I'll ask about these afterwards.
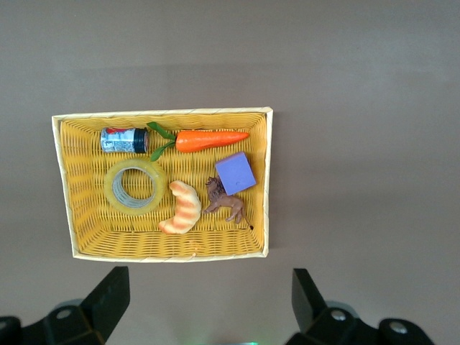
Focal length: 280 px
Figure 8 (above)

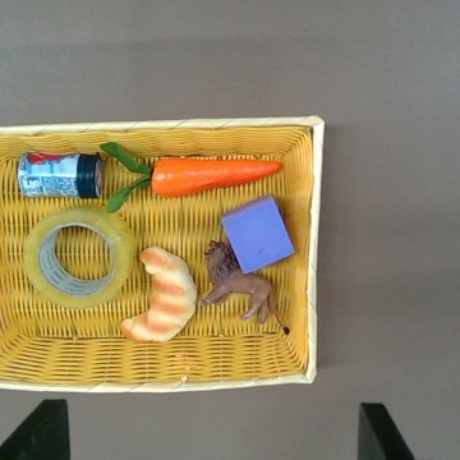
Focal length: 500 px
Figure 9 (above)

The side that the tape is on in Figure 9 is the left.
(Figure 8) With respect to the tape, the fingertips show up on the right side of the frame.
